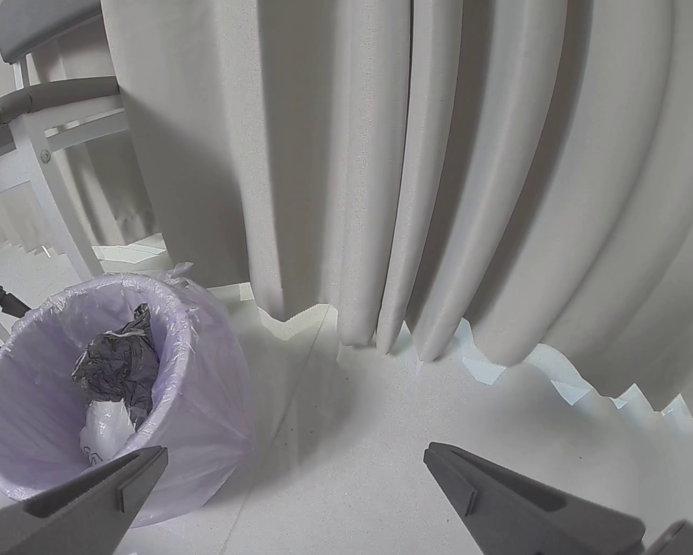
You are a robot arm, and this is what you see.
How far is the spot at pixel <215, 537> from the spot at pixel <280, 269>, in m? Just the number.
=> 0.385
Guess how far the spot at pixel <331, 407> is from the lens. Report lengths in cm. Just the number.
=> 40.2
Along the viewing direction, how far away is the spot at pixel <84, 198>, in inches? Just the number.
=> 21.9
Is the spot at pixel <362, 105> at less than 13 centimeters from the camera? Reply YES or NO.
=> NO
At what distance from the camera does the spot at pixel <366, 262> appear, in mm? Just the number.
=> 368
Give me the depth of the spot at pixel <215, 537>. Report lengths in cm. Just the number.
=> 23.1
